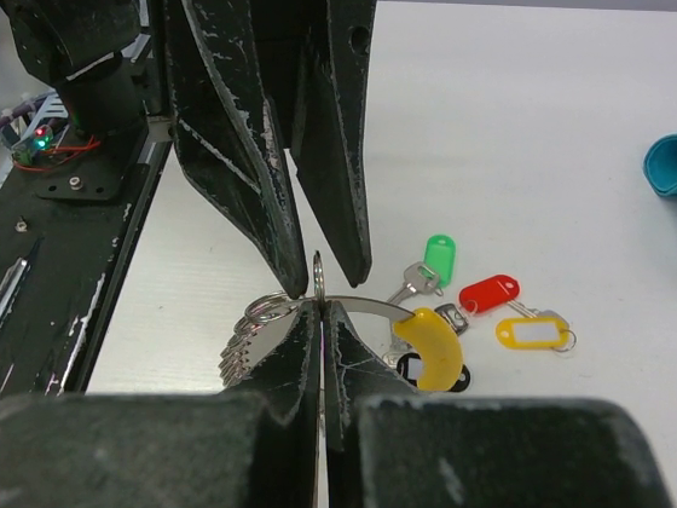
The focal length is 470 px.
[INFO] point (417, 4) to point (498, 382) depth separation (cm): 27.5
[INFO] camera-to-point (363, 269) distance (cm): 16.0
[INFO] farther from viewpoint point (346, 84) vs point (69, 344): point (69, 344)
[INFO] closest to lens, point (284, 90) or point (438, 28): point (284, 90)
[INFO] estimated 3D distance, point (498, 382) to point (438, 28) (cm): 42.1
